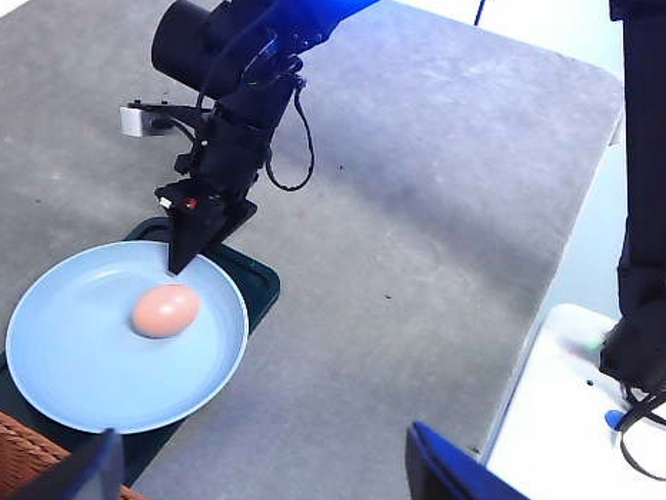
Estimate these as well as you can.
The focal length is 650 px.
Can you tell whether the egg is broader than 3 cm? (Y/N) Y
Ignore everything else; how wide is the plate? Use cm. 20.2 cm
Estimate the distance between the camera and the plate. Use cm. 55.3 cm
